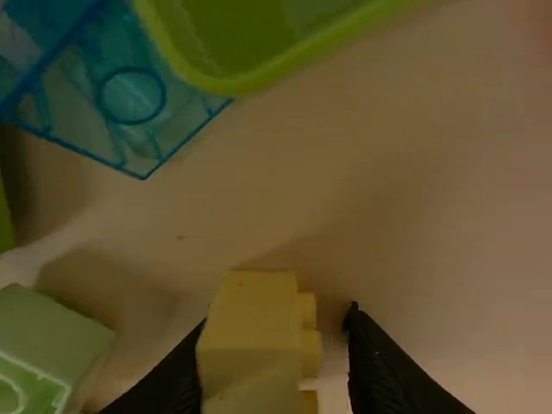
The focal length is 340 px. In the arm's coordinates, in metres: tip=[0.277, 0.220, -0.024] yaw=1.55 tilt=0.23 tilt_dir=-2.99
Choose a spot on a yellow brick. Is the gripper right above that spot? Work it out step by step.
Yellow brick: pixel (251, 341)
Spot straight below the gripper: (285, 325)
Offset right in the picture ≈ -0.005 m
Offset up in the picture ≈ 0.016 m, ignoring height (the point only appears below the landing spot because of the viewpoint)
Picture right, in the arm's axes = (cos(yaw), sin(yaw)) = (cos(1.55), sin(1.55)) = (0.021, 1.000)
Picture up, in the arm's axes = (-sin(yaw), cos(yaw)) = (-1.000, 0.021)
Move = offset right × picture right + offset up × picture up = -0.005 × (0.021, 1.000) + 0.016 × (-1.000, 0.021) = (-0.016, -0.005) m
Target = tip + move = (0.277, 0.220) + (-0.016, -0.005) = (0.261, 0.215) m
Length of the move = √((-0.016)² + (-0.005)²) = 0.017 m
Lined up (within 0.02 m)? 0.017 < 0.02, so yes
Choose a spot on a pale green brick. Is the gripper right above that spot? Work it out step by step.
Pale green brick: pixel (52, 341)
Spot straight below the gripper: (285, 325)
Offset right in the picture ≈ -0.059 m
Offset up in the picture ≈ 0.004 m
Picture right, in the arm's axes = (cos(yaw), sin(yaw)) = (cos(1.55), sin(1.55)) = (0.021, 1.000)
Picture up, in the arm's axes = (-sin(yaw), cos(yaw)) = (-1.000, 0.021)
Move = offset right × picture right + offset up × picture up = -0.059 × (0.021, 1.000) + 0.004 × (-1.000, 0.021) = (-0.005, -0.059) m
Target = tip + move = (0.277, 0.220) + (-0.005, -0.059) = (0.272, 0.161) m
Length of the move = √((-0.005)² + (-0.059)²) = 0.059 m
Lined up (within 0.02 m)? 0.059 ≥ 0.02, so no
